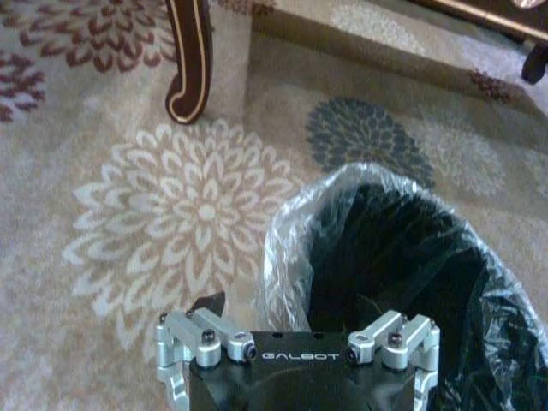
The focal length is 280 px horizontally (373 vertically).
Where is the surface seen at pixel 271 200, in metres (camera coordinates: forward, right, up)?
(0.577, -0.016, 0.007)

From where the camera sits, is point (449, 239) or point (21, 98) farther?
point (21, 98)

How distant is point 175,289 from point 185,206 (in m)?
0.129

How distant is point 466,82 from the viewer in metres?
1.151

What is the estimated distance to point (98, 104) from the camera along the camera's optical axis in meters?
0.598

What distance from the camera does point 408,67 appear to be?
3.582ft

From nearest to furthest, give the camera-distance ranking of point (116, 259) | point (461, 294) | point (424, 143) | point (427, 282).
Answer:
point (461, 294), point (427, 282), point (116, 259), point (424, 143)

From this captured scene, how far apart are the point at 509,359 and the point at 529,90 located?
1.521 m

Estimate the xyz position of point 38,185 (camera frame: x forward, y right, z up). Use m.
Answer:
(0.469, -0.413, 0.024)

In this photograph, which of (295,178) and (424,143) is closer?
(295,178)

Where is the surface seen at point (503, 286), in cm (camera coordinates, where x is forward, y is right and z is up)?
(24.4, 20.0, -5.5)

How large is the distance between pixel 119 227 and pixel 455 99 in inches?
45.24

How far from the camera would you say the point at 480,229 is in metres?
0.699

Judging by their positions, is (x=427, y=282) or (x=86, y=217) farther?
(x=86, y=217)

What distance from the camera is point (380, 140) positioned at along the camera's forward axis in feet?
2.580

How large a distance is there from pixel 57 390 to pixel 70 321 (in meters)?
0.067

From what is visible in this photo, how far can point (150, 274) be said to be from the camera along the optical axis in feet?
1.443

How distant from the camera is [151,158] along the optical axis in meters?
0.558

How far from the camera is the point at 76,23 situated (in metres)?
0.719

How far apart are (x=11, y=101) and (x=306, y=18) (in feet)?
3.061

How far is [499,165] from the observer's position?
2.861ft

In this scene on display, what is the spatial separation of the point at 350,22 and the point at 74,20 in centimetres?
98.9

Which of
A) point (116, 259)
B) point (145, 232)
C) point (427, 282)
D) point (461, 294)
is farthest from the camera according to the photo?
point (145, 232)
